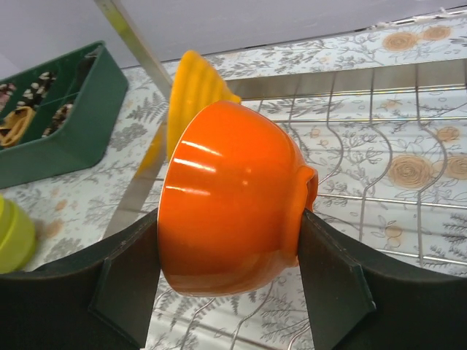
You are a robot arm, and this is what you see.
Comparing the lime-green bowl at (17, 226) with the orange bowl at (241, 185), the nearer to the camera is the orange bowl.
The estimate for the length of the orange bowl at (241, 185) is nine centimetres.
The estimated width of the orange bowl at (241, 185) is six centimetres.
